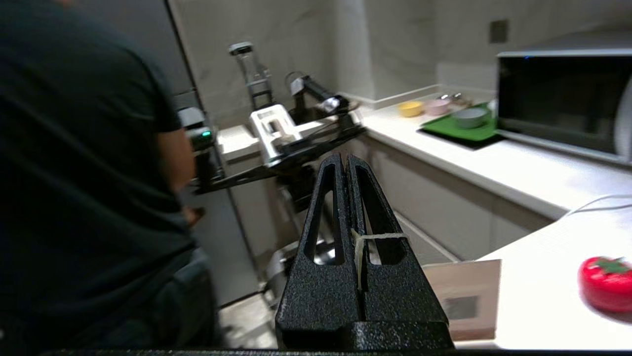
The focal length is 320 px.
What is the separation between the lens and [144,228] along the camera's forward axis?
59.1 cm

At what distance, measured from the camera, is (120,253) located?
55.1 cm

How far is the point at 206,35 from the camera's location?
176.9 centimetres

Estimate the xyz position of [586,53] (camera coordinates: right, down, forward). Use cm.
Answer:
(63.0, -30.4, 74.7)

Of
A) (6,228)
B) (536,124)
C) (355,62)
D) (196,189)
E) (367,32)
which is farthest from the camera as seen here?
(355,62)

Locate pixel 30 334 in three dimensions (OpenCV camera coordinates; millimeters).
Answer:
(-454, 240, 501)

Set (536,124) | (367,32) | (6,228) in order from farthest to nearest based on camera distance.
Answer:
(367,32)
(536,124)
(6,228)

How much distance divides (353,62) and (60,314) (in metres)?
1.630

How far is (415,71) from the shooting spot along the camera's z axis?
1.689 m

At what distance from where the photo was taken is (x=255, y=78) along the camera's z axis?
1.357m

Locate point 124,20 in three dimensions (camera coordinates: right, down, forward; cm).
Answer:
(-73.9, -62.2, 121.3)

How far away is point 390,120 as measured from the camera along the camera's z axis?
1.470 metres

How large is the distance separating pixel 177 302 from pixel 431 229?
97.7 centimetres

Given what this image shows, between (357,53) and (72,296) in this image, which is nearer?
(72,296)

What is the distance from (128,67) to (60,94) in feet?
0.389

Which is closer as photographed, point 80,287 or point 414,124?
point 80,287

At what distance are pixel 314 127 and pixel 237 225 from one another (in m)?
0.664

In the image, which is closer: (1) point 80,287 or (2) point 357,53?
(1) point 80,287

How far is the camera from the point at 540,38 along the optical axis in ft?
3.869

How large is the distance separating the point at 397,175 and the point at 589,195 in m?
0.719

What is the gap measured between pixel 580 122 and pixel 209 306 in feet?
3.326

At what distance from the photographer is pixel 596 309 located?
1.580 ft

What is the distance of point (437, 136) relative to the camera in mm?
1196
